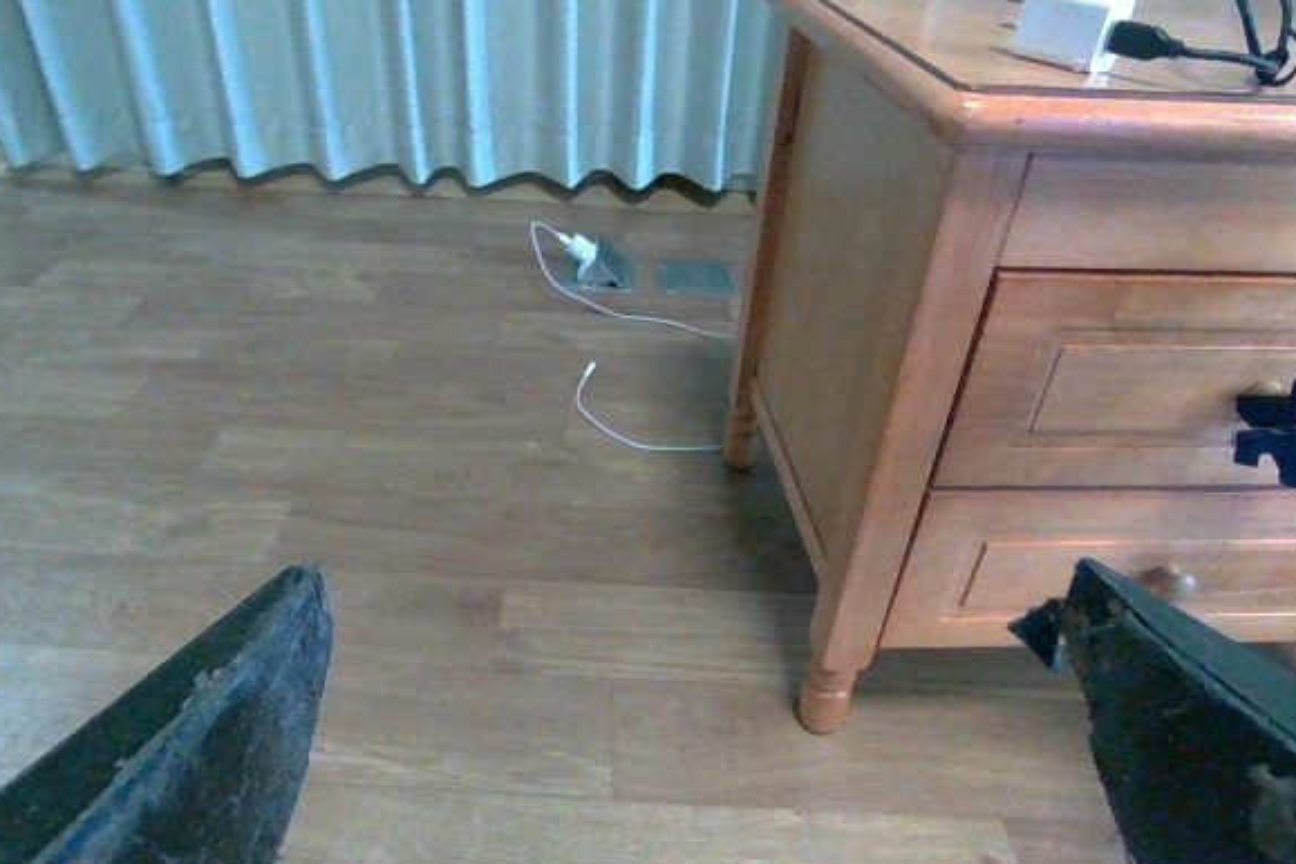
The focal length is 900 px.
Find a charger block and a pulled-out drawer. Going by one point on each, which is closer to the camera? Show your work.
Charger block: pixel (1066, 21), depth ≈ 44.8 cm
Pulled-out drawer: pixel (1104, 379), depth ≈ 52.3 cm
Comparison: 44.8 < 52.3
Answer: charger block
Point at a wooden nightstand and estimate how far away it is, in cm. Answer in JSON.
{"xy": [1026, 276], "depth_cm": 48.2}
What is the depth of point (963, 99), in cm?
41.6
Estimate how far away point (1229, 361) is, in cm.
52.0
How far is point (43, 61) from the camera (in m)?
1.595
